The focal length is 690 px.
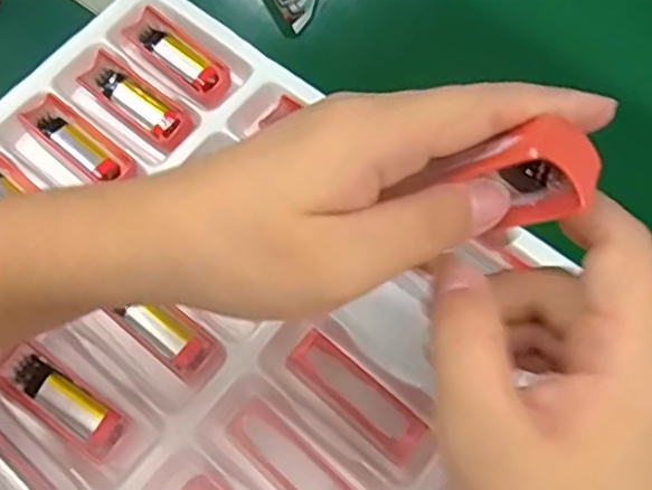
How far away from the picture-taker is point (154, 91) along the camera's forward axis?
435 mm

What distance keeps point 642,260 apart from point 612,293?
1.4 centimetres

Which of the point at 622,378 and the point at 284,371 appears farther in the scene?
the point at 284,371

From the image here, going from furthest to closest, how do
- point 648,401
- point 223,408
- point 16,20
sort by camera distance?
1. point 16,20
2. point 223,408
3. point 648,401

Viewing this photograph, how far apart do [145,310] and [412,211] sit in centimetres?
20.9

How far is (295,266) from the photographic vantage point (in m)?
0.216

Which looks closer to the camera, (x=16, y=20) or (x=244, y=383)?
(x=244, y=383)

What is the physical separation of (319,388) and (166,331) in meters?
0.089

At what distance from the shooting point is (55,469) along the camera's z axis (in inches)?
13.80

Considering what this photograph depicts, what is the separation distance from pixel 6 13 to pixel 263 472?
0.409m

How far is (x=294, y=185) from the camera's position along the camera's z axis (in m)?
0.213

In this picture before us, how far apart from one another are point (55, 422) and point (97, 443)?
26mm

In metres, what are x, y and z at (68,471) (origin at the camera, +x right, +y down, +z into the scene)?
(-0.131, 0.115, 0.351)

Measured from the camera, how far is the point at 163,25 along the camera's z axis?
17.86 inches

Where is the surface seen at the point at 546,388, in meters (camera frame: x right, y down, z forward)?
(0.067, 0.044, 0.221)

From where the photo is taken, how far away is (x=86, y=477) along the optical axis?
35.0 centimetres

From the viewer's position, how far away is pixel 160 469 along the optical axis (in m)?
0.354

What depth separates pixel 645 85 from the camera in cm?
100.4

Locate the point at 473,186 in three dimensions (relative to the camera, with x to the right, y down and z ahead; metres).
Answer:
(0.048, -0.020, 0.230)

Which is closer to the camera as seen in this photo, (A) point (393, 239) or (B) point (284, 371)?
(A) point (393, 239)

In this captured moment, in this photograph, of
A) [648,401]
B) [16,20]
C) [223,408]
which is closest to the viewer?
[648,401]

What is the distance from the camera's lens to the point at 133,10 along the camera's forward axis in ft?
1.489

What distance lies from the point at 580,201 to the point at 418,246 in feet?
0.165
